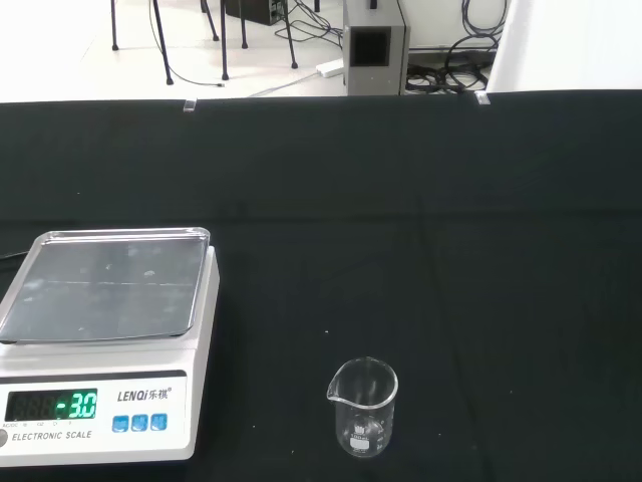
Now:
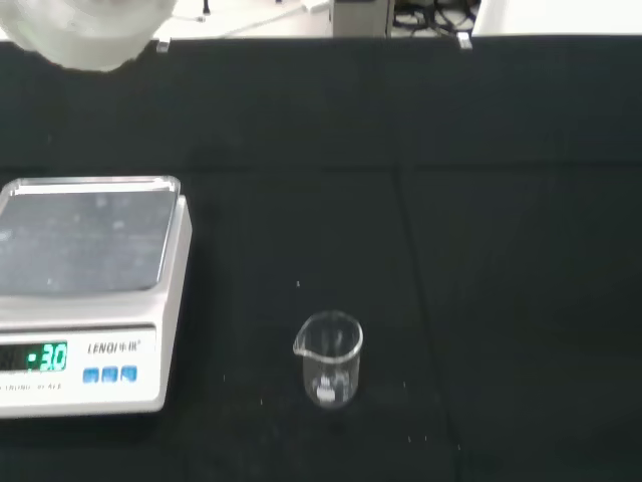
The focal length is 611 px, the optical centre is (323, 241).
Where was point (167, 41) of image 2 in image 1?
[193, 101]
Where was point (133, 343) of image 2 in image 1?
[164, 391]
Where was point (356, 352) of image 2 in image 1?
[391, 400]
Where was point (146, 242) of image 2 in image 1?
[177, 289]
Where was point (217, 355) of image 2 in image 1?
[246, 405]
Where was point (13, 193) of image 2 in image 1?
[45, 243]
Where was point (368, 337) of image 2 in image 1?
[401, 386]
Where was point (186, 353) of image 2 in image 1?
[214, 403]
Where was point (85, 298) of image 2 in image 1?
[116, 345]
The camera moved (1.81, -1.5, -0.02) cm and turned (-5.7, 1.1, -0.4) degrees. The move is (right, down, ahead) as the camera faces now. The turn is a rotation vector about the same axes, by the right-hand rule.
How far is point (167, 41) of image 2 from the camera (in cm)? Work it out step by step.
In image 1: (193, 101)
Lens distortion: small
Corrected for the turn = (193, 101) rotated by (5.7, -1.1, 0.4) degrees = (178, 34)
Parallax in x = 178 - 167 = 11 px
Pixels from centre = 178 - 323 = -145 px
Depth = (focal length · move right - pixels from centre · move ahead) / parallax = (611 · 1.81 - (-145) · (-0.02)) / 11 = (1105.91 - 2.9) / 11 = 1103.01 / 11 = 100.3 cm
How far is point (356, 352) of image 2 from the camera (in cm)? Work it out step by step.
In image 1: (391, 400)
Lens distortion: small
Corrected for the turn = (391, 400) rotated by (5.7, -1.1, 0.4) degrees = (377, 337)
Parallax in x = 377 - 356 = 21 px
Pixels from centre = 377 - 323 = 54 px
Depth = (focal length · move right - pixels from centre · move ahead) / parallax = (611 · 1.81 - 54 · (-0.02)) / 21 = (1105.91 - (-1.08)) / 21 = 1106.99 / 21 = 52.7 cm
